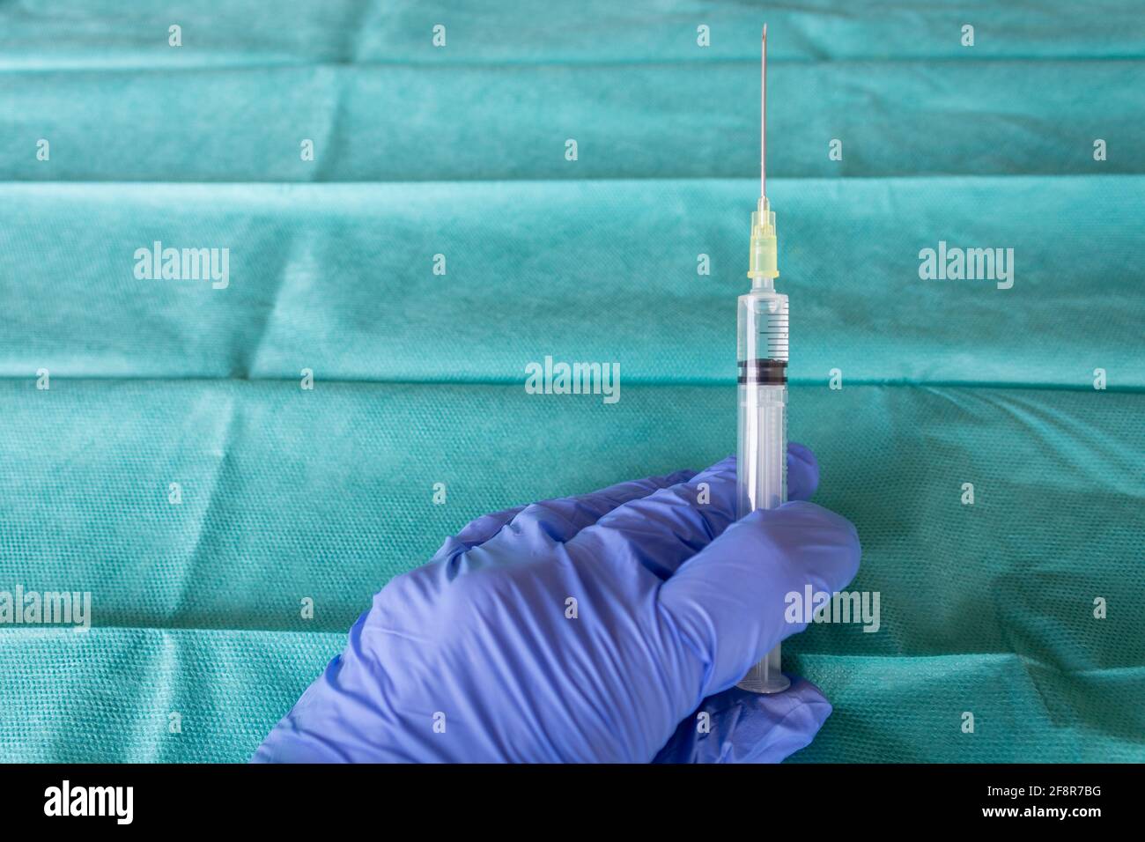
[request] I need the length of the syringe located at column 764, row 381. Answer in meters. No need to be exact. Return JSON.
[reply] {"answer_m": 0.15}
[request] Now find how far the syringe located at column 764, row 381 is from the blue nitrile glove located at column 588, row 651. Answer in meters. No need to be exact. Return JSON.
[reply] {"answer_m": 0.07}
[request] What's the camera's distance to the syringe located at column 764, row 381 (meters)? No need to be exact. Return JSON.
[reply] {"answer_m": 0.27}
